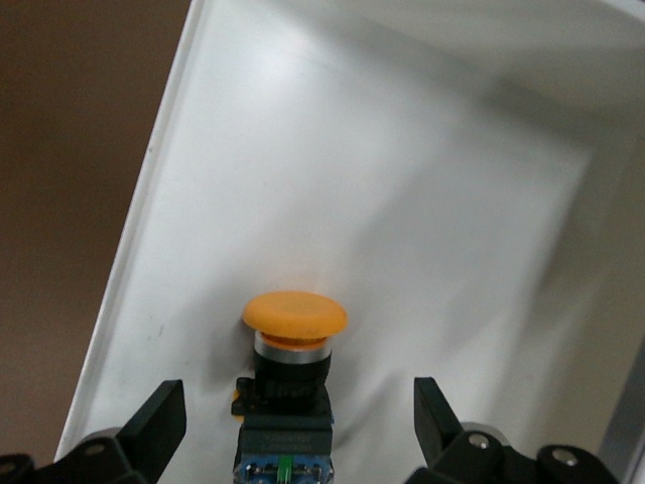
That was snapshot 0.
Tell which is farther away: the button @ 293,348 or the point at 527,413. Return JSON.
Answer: {"answer": "point at 527,413"}
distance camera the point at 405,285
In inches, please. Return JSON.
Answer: {"answer_in": 6.6}
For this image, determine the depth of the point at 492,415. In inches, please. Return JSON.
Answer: {"answer_in": 7.1}
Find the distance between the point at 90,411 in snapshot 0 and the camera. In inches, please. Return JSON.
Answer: {"answer_in": 6.1}
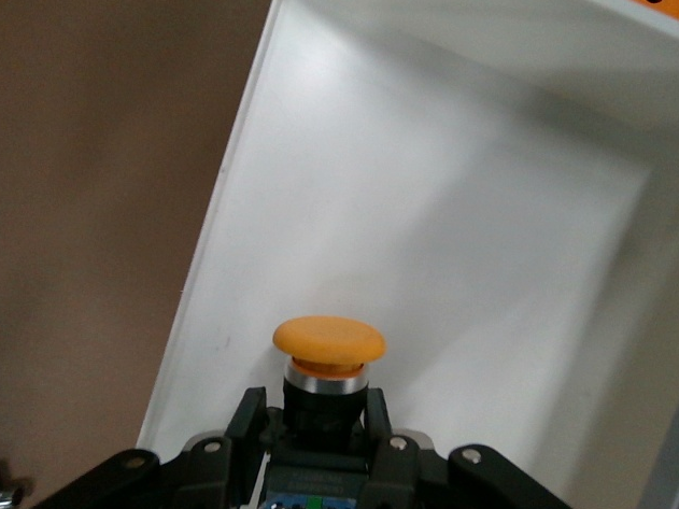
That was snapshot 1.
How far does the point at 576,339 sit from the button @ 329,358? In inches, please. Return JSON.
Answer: {"answer_in": 4.9}
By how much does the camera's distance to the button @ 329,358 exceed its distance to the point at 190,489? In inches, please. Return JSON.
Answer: {"answer_in": 1.5}
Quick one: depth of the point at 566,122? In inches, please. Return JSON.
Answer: {"answer_in": 6.9}
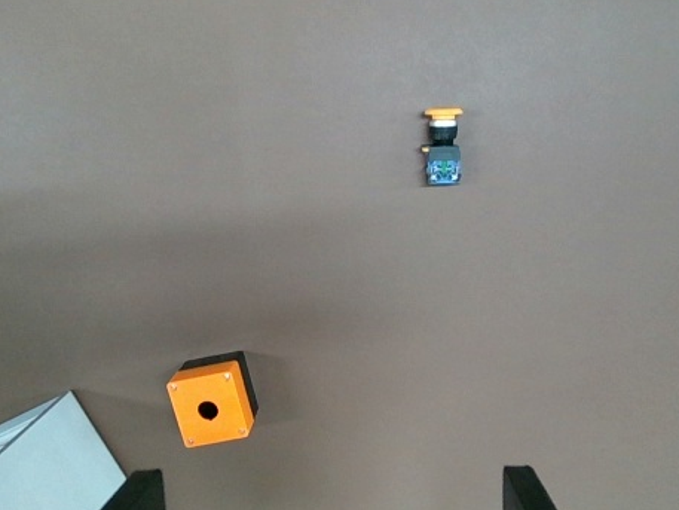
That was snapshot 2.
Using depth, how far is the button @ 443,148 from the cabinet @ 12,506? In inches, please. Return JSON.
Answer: {"answer_in": 20.6}
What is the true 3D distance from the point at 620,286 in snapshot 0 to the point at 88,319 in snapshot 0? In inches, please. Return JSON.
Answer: {"answer_in": 8.7}
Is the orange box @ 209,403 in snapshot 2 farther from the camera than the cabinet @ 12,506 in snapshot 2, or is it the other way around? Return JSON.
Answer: {"answer": "orange box"}
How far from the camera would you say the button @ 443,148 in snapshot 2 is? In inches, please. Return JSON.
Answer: {"answer_in": 22.9}
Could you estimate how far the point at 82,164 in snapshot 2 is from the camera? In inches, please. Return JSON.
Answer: {"answer_in": 24.9}
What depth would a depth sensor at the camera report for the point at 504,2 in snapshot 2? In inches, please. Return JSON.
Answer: {"answer_in": 22.6}
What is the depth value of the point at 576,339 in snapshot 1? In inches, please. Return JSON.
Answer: {"answer_in": 7.4}
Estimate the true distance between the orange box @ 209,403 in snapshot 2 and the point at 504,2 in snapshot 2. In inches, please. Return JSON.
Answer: {"answer_in": 20.4}
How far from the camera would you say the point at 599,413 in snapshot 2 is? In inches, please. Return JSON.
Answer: {"answer_in": 25.9}
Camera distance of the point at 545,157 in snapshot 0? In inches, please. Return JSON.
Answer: {"answer_in": 6.6}
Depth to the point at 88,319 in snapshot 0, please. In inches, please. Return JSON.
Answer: {"answer_in": 6.5}
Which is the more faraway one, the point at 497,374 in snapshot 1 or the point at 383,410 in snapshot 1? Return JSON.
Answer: {"answer": "point at 497,374 in snapshot 1"}
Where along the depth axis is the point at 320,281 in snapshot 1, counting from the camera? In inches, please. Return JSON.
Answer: {"answer_in": 6.9}
